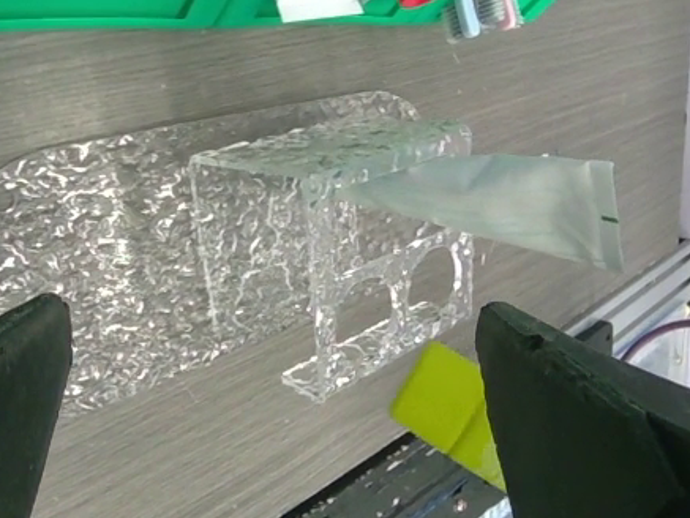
Estimate depth: pixel (333, 406). No need to be exact.
Answer: ~41 centimetres.
Need the farther of pixel (253, 155) and pixel (327, 228) from the camera.
Answer: Pixel (253, 155).
pixel (59, 78) or pixel (635, 428) nearer to camera
Answer: Pixel (635, 428).
From pixel (382, 68), how far is pixel (635, 428)? No need to be exact.
Answer: ~33 centimetres.
I want to know how far pixel (382, 68) is from the camera. No need to be exact.
Answer: ~39 centimetres.
How far away does pixel (33, 163) sit from the point where this was shot? No need to be exact.
Answer: ~26 centimetres.
need distance pixel (253, 155) to pixel (327, 228)
No need to be exact.
Answer: ~6 centimetres.
